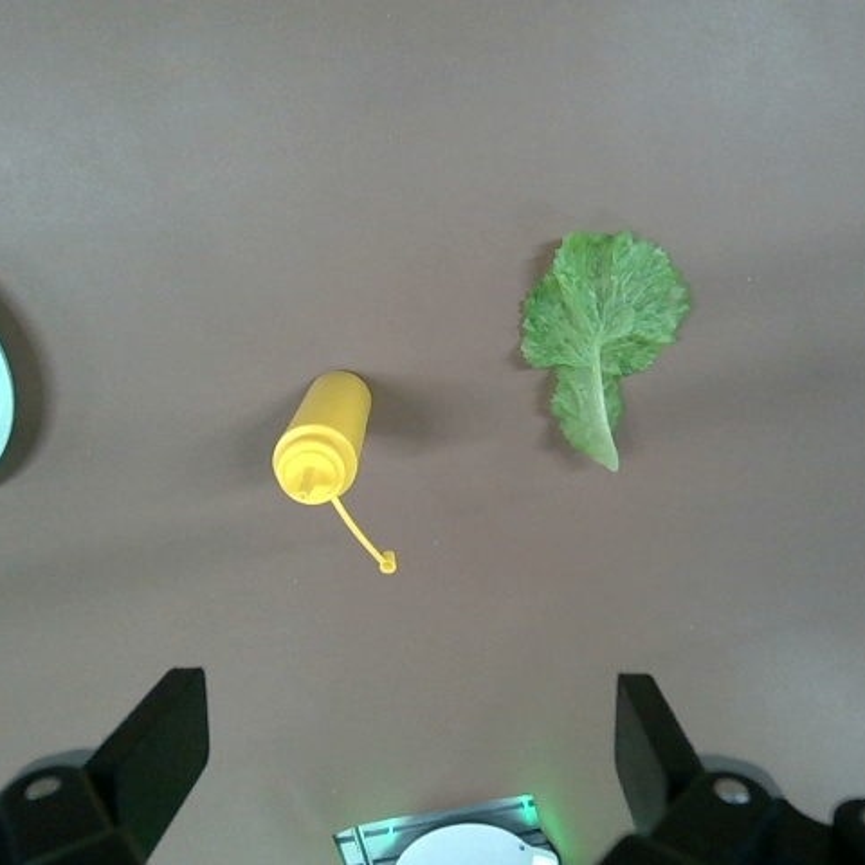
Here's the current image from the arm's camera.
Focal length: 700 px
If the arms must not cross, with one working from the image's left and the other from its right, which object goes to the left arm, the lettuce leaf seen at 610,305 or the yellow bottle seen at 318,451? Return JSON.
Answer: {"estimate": "the yellow bottle"}
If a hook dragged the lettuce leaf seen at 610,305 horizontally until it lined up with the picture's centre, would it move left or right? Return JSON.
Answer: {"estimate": "left"}
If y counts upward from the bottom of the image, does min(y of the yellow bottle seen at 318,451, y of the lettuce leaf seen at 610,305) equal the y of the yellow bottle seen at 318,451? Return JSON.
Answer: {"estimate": "yes"}
